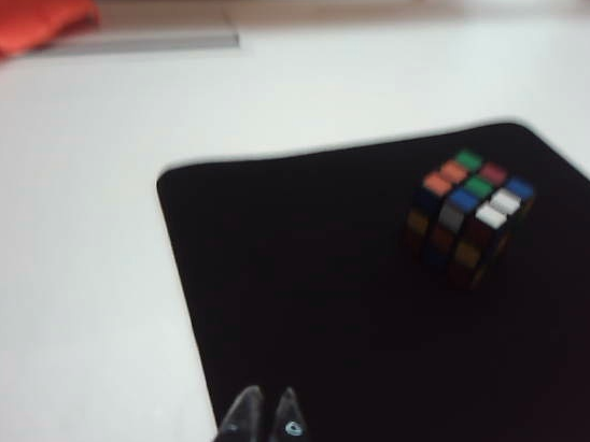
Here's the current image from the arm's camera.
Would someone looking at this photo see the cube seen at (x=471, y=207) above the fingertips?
Yes.
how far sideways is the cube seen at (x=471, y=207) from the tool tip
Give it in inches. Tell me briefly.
Approximately 3.9 inches to the right.
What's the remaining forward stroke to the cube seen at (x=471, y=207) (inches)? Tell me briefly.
Approximately 7.8 inches.
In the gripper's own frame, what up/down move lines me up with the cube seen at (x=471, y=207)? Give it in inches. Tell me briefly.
Shift 2.4 inches down.
